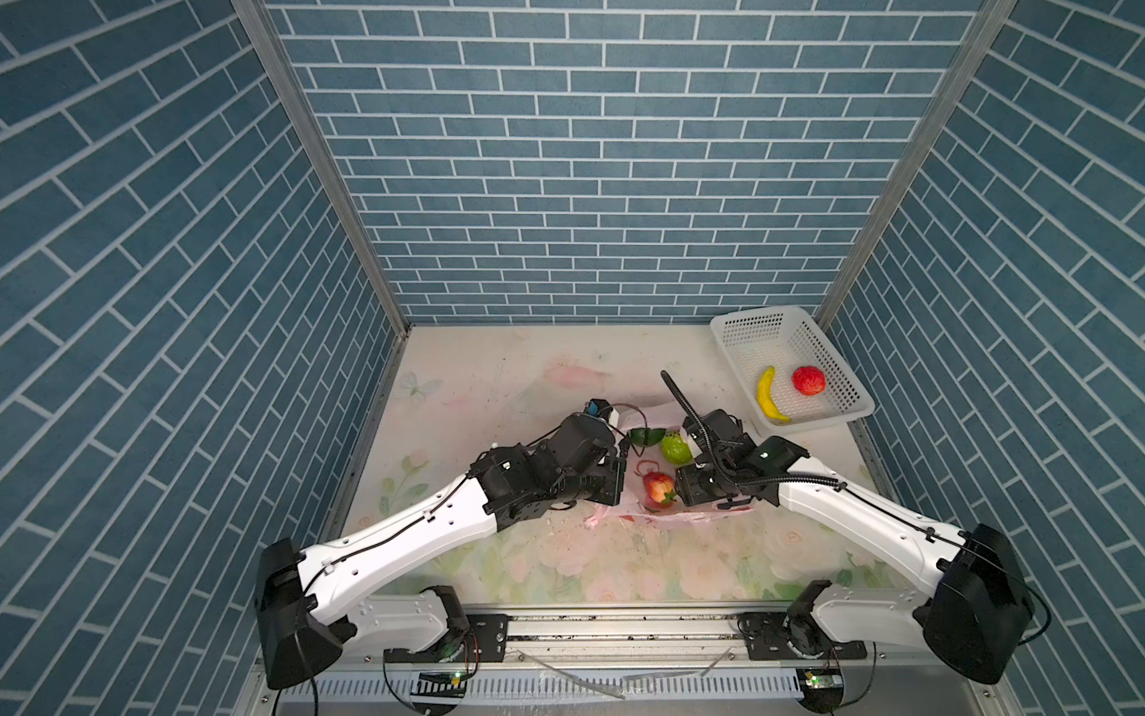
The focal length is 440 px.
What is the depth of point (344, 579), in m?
0.41
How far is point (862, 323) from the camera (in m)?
1.09
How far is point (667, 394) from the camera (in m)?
0.67
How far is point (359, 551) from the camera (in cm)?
42.5
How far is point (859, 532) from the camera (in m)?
0.49
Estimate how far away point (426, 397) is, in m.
1.09
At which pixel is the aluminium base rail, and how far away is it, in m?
(630, 636), 0.765 m
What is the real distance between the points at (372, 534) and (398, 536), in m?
0.03
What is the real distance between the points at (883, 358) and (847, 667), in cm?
63.9
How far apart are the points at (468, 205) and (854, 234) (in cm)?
92.2
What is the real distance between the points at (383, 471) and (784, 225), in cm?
107.1
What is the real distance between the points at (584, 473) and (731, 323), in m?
0.73
